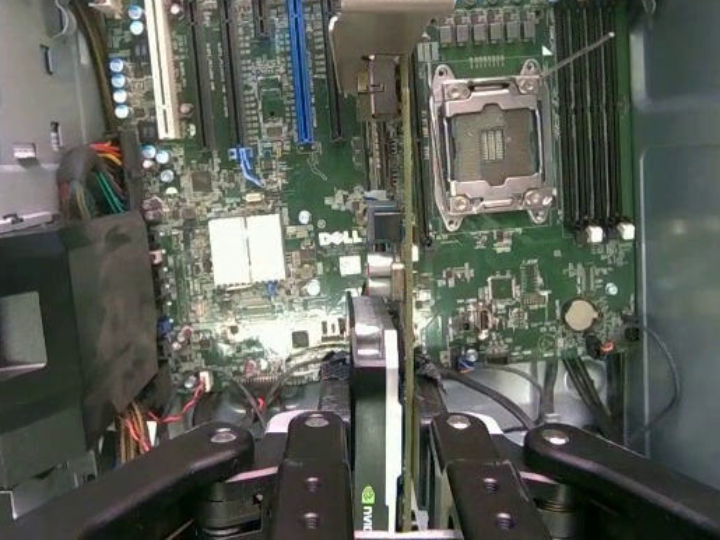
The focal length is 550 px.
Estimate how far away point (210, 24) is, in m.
0.334
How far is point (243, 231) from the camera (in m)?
0.342
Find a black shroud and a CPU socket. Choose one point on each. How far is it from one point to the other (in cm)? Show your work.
Black shroud: pixel (31, 316), depth ≈ 21.7 cm
CPU socket: pixel (494, 141), depth ≈ 34.5 cm
Offset in the image plane ≈ 23.3 cm
Depth offset = 34.5 - 21.7 = 12.8 cm
Total distance = √(offset in the image plane² + depth offset²) = √(23.3² + 12.8²) = 26.6 cm
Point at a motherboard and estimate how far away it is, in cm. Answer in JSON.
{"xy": [255, 189], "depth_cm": 34.3}
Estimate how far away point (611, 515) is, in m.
0.090
